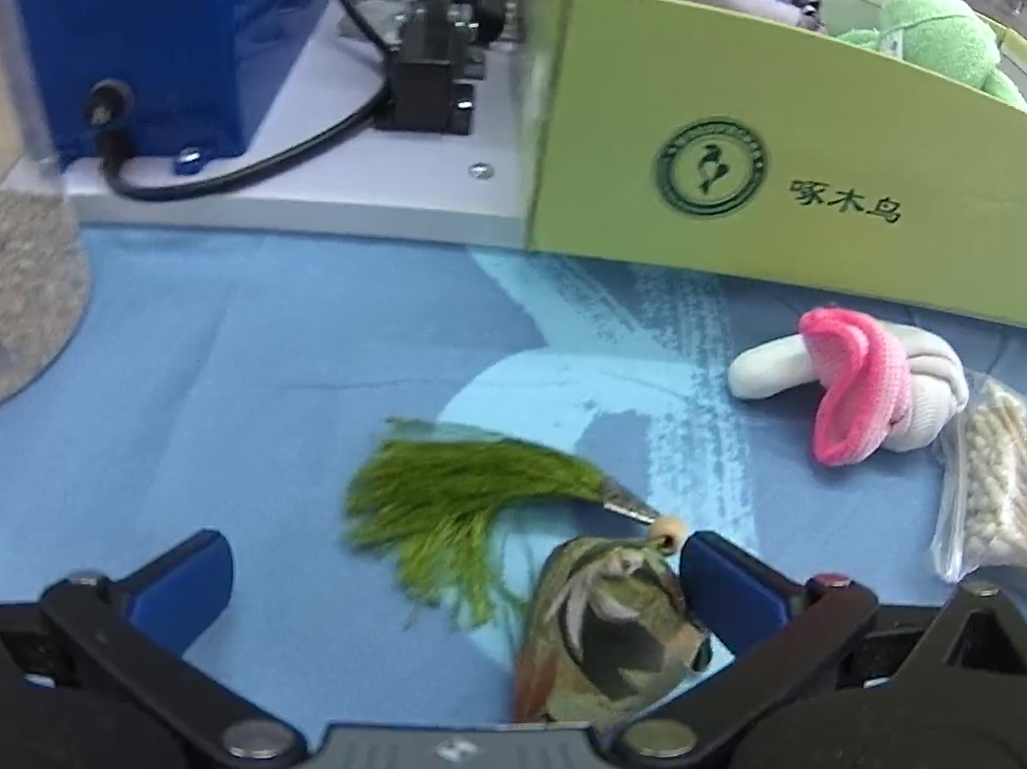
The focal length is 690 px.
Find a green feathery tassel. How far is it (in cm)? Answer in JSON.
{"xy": [432, 489], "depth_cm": 17.1}
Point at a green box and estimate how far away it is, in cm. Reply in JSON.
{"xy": [683, 135], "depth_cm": 17.8}
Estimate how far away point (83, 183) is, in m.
0.223
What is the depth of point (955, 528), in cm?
16.5
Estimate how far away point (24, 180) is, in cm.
15.6
